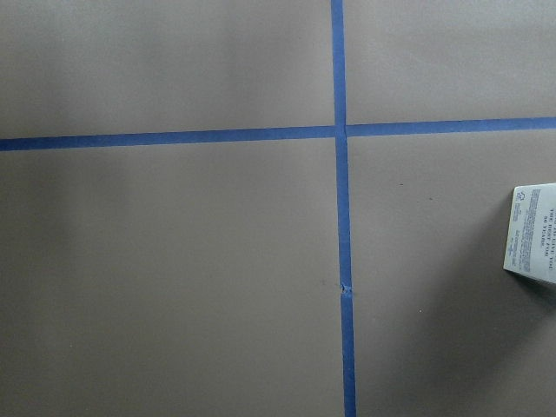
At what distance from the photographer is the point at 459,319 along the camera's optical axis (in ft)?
1.110

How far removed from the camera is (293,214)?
1.107 feet

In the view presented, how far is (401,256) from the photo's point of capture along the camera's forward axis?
0.338m

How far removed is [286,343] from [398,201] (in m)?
0.151

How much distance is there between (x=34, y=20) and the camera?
33.5 cm

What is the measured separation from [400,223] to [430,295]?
6.6 centimetres

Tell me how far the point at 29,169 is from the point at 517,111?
0.409 m

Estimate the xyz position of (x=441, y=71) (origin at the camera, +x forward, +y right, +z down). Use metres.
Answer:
(0.333, 0.135, -0.115)

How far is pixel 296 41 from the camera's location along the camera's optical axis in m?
0.333

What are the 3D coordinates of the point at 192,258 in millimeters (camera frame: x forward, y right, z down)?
(339, -72, 40)

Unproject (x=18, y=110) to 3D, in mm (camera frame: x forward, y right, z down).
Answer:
(337, -218, -84)

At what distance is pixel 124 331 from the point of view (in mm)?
341

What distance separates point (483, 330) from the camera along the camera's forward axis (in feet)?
1.110

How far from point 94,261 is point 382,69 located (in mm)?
289

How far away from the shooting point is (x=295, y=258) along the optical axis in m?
0.338

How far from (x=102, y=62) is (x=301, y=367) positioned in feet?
1.000

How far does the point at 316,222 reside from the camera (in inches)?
13.29

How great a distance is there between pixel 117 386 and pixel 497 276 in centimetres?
33.3
